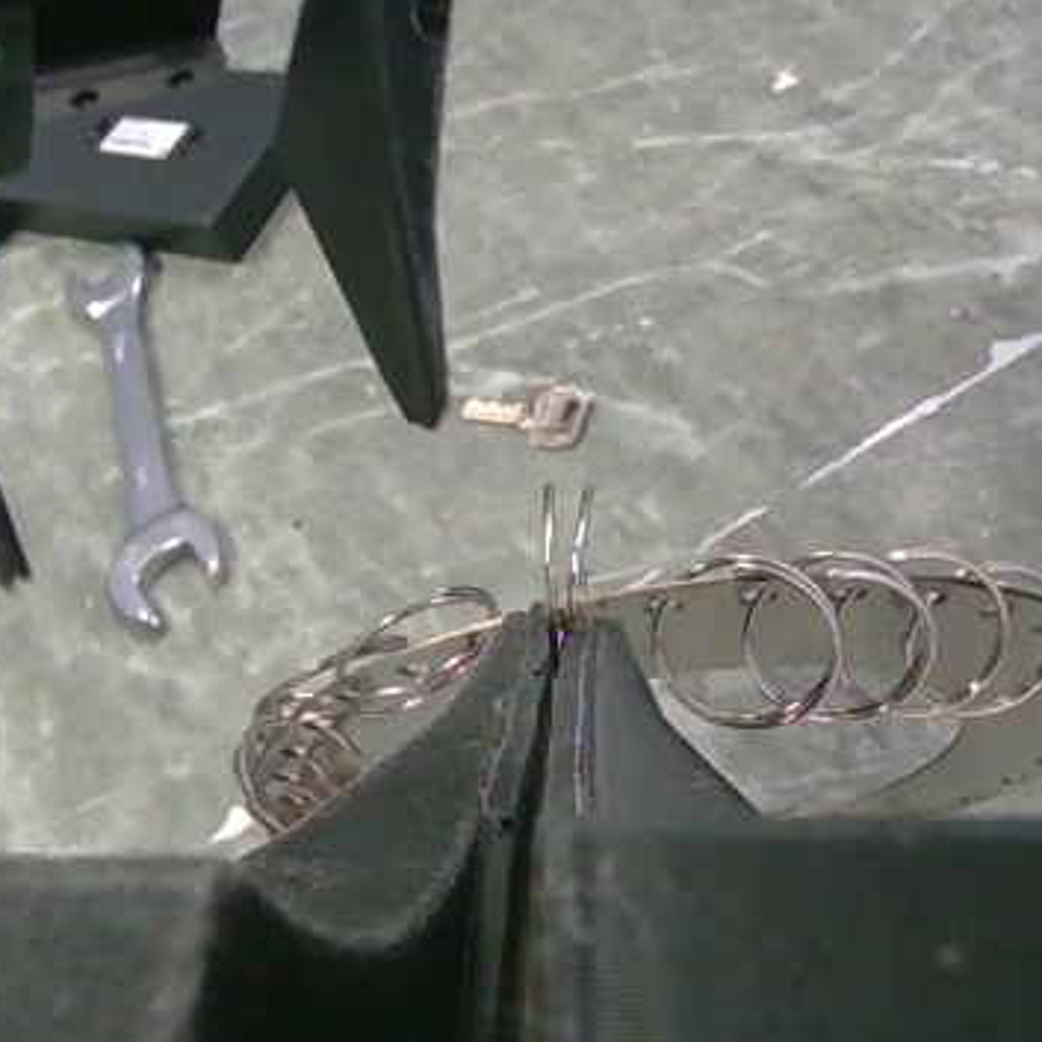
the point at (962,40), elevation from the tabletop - 0.0 in
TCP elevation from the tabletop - 9.2 in
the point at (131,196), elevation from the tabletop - 0.8 in
